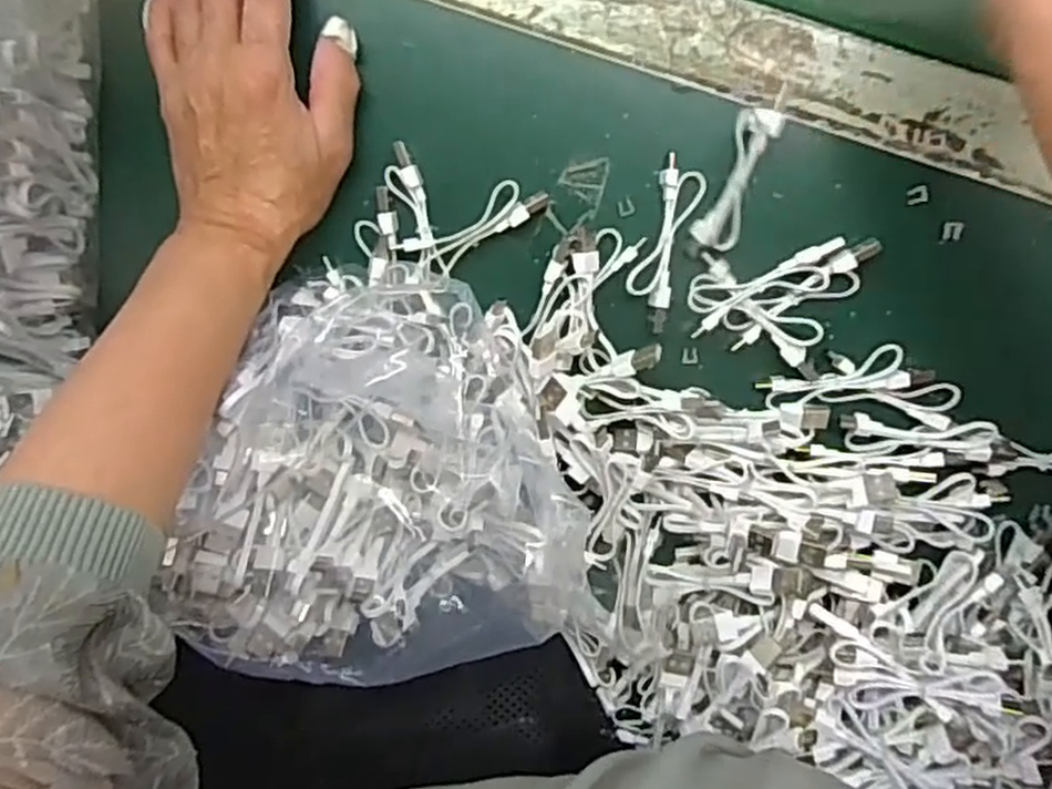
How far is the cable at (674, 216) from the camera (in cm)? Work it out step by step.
Endpoints: (701, 172), (651, 333)
Physical size ≈ 8.0 cm
Size in pixels = √((701 − 651)² + (333 − 172)²) = 169 px
Focal length ≈ 790 px
Depth = focal length × physical size ÷ size in pixels = 790 × 8.0 ÷ 169 = 37.4 cm
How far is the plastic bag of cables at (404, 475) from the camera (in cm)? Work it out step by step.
Endpoints: (160, 601), (595, 601)
Physical size ≈ 20.1 cm
Size in pixels = 595 − 160 = 435 px
Depth = focal length × physical size ÷ size in pixels = 790 × 20.1 ÷ 435 = 36.5 cm
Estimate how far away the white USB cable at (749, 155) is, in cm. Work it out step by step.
Endpoints: (783, 84), (710, 251)
Physical size ≈ 8.3 cm
Size in pixels = √((783 − 710)² + (251 − 84)²) = 182 px
Depth = focal length × physical size ÷ size in pixels = 790 × 8.3 ÷ 182 = 36.0 cm
